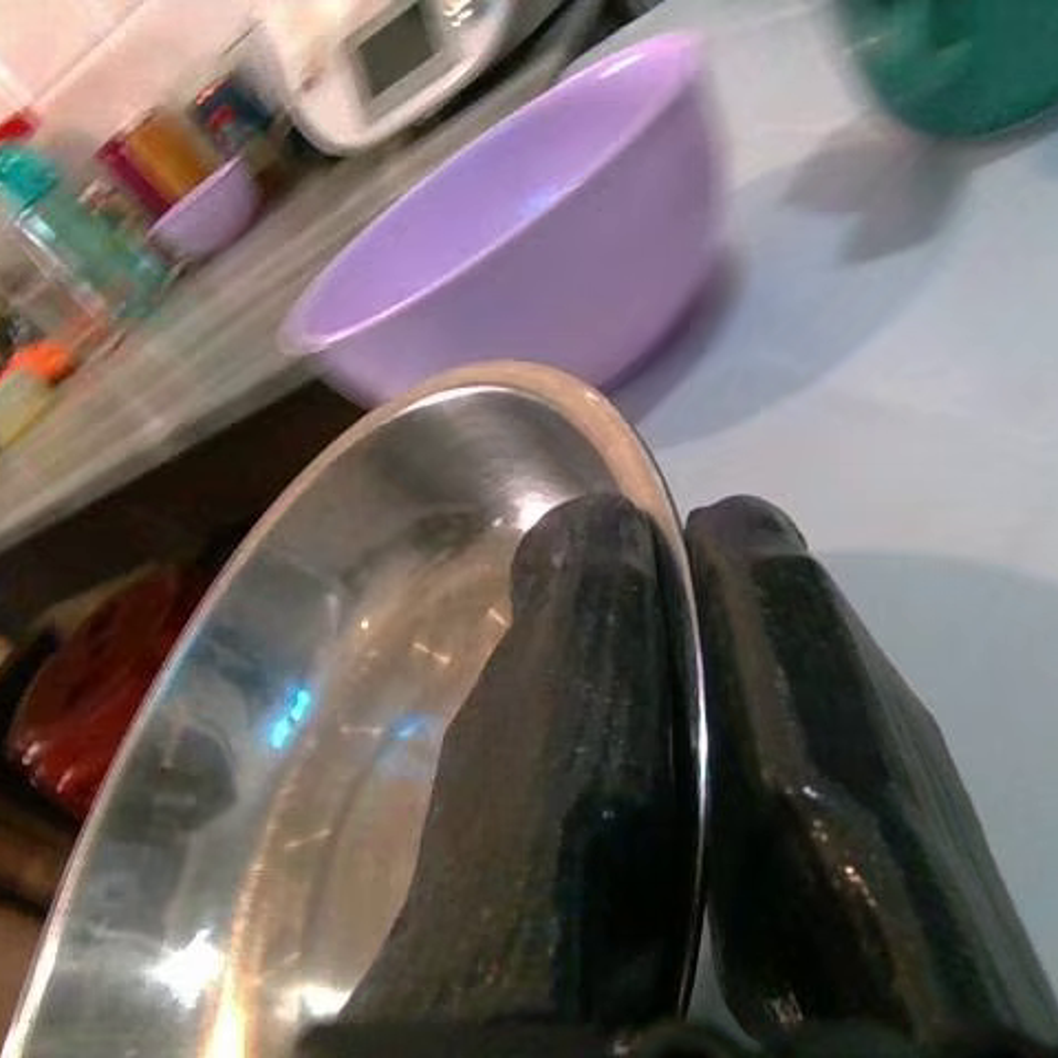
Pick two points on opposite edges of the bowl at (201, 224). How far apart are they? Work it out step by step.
Physical span ≈ 12.4 cm
Edge pixels: (171, 250), (254, 181)
Apparent span = √((254 − 171)² + (250 − 181)²) = 108 px
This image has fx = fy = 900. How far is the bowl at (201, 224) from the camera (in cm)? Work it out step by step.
Distance from the camera = focal length × physical span ÷ apparent span = 900 × 12.4 ÷ 108 = 103.3 cm
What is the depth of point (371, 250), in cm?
29.1
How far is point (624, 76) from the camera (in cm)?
26.8
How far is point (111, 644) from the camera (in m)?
1.087
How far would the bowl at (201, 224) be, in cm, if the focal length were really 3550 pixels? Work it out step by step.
Distance from the camera = focal length × physical span ÷ apparent span = 3550 × 12.4 ÷ 108 = 407.6 cm
